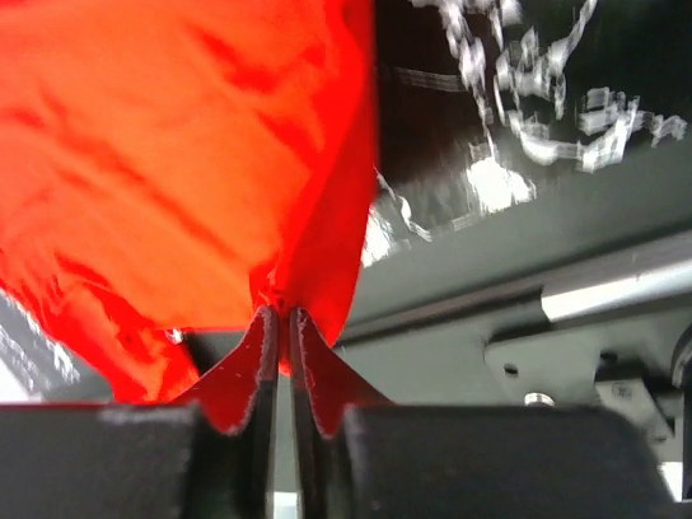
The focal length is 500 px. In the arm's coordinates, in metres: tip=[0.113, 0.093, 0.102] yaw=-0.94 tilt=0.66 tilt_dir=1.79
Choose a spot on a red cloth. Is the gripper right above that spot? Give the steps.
Red cloth: at (134, 121)
Where the gripper would land: (317, 285)
Gap right in the picture ≈ -0.171 m
Gap up in the picture ≈ -0.002 m
Picture right, in the arm's axes = (cos(yaw), sin(yaw)) = (cos(-0.94), sin(-0.94)) = (0.590, -0.808)
Picture up, in the arm's axes = (-sin(yaw), cos(yaw)) = (0.808, 0.590)
Move = gap right × picture right + gap up × picture up = -0.171 × (0.590, -0.808) + (-0.002) × (0.808, 0.590) = (-0.103, 0.137) m
New position = tip + move = (0.113, 0.093) + (-0.103, 0.137) = (0.010, 0.230) m
Distance to move = √((-0.103)² + 0.137²) = 0.171 m
Lined up (within 0.02 m)? 0.171 ≥ 0.02, so no
